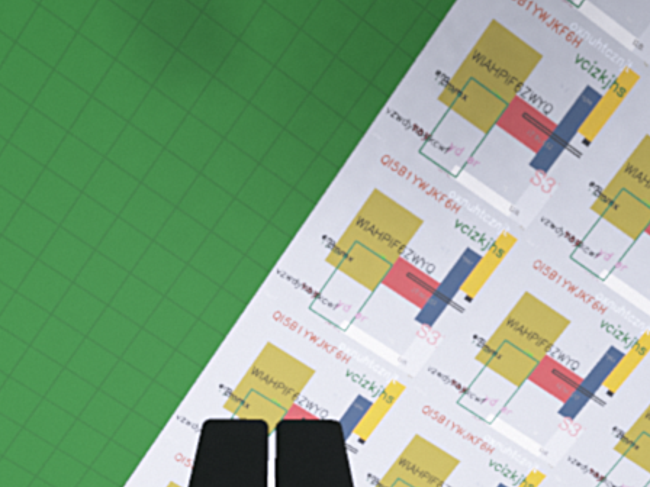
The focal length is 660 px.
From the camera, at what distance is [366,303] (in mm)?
192

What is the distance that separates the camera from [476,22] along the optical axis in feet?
0.586

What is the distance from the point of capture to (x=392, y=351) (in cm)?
19.6

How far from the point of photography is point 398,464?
0.203 m

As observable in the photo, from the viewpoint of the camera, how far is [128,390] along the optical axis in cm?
19.2

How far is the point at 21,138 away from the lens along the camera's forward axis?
6.89 inches

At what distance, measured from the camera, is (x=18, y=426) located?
191mm

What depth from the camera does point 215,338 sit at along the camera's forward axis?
0.626 ft
